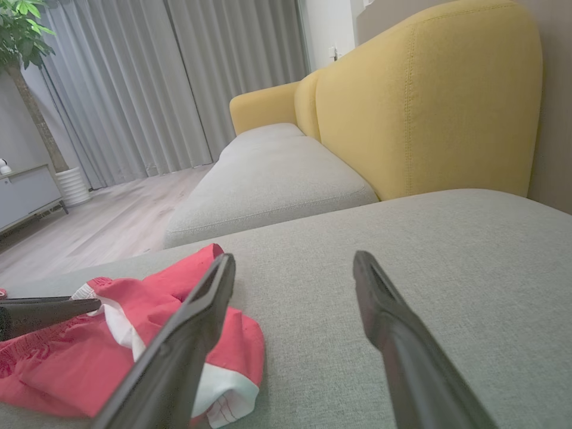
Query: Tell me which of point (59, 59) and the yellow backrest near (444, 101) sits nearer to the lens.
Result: the yellow backrest near (444, 101)
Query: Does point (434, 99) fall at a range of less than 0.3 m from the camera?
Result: no
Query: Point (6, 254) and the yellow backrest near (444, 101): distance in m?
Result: 2.80 m
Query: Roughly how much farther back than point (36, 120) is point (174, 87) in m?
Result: 0.59 m
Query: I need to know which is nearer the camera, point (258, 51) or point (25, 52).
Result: point (25, 52)
